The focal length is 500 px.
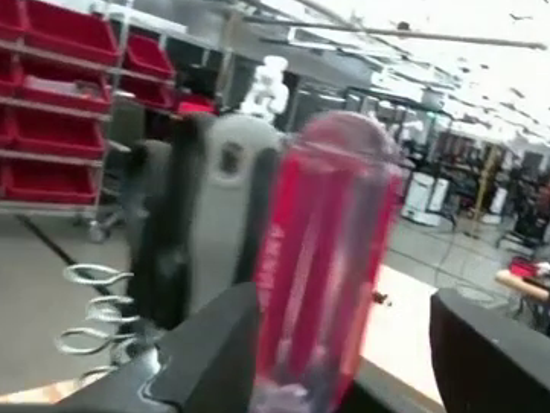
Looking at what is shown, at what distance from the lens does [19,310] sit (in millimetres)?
2482

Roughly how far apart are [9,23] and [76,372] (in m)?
2.117

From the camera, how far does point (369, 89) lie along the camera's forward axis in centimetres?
535.8

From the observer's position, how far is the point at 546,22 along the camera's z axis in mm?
4445

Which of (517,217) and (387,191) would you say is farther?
(517,217)

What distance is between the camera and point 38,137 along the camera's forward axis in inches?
126.94

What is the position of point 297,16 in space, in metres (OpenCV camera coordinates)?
(0.255, -2.057, 5.333)

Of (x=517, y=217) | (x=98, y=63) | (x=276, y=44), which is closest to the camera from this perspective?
(x=98, y=63)

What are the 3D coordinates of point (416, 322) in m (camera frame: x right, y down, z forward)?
(0.398, 0.324, 1.350)

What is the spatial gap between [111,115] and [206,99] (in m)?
1.181

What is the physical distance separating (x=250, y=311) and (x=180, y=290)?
8.6 centimetres

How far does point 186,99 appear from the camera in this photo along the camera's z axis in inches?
173.50

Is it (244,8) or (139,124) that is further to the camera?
(244,8)

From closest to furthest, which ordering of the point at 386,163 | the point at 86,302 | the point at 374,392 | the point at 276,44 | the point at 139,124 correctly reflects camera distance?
the point at 386,163 < the point at 374,392 < the point at 86,302 < the point at 139,124 < the point at 276,44

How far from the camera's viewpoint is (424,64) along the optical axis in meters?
5.101

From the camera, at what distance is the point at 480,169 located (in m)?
5.002

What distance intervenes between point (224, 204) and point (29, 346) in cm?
239.5

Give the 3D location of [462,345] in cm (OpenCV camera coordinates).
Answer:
(3.3, 2.4, 8.4)

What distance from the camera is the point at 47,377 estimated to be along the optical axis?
2038 millimetres

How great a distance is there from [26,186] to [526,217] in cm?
443.1

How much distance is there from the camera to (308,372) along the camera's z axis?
11.4 cm

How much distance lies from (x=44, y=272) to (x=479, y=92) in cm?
425.6

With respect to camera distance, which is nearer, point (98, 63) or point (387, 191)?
point (387, 191)
